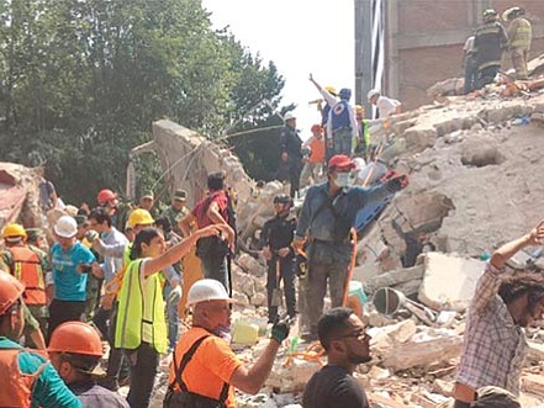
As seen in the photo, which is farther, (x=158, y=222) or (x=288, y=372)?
(x=158, y=222)

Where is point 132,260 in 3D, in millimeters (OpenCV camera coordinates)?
(-975, 397, 6040)

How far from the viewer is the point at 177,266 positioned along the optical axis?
9.34 m

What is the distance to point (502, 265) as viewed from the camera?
4.46 metres

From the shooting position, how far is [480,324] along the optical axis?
4.52 m

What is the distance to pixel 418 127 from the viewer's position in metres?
12.4

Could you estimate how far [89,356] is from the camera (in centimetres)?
339

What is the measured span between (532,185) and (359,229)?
2.24 m

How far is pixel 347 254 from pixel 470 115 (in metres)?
5.99

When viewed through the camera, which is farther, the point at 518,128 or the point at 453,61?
the point at 453,61

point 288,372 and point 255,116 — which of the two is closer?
point 288,372

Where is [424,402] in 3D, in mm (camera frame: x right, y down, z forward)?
(1161, 1512, 6708)

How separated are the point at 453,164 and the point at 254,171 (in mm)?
16973

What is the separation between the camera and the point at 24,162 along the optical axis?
77.2 feet

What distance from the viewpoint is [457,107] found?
43.7 ft

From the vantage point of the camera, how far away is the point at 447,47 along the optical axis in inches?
1014

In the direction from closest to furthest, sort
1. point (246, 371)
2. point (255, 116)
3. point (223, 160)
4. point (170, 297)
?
point (246, 371) < point (170, 297) < point (223, 160) < point (255, 116)

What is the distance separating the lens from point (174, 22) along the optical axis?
27.3m

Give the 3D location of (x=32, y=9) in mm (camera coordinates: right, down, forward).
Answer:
(-7090, -5783, 25416)

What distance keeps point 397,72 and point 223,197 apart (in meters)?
18.9

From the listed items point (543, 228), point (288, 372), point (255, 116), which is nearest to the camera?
point (543, 228)

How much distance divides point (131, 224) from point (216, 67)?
20.6 meters

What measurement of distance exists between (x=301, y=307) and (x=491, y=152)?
5.18m
